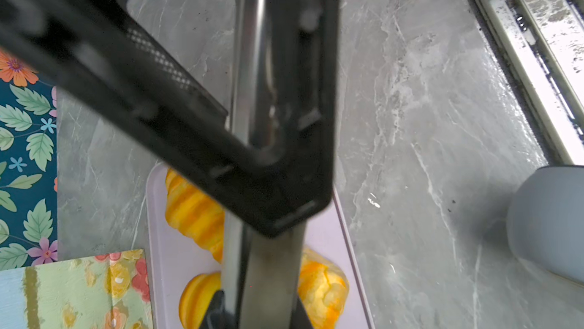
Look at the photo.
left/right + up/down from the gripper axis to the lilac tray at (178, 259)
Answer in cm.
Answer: 9.9 cm left, 20.6 cm down
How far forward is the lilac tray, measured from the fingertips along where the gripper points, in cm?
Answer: 21.2 cm
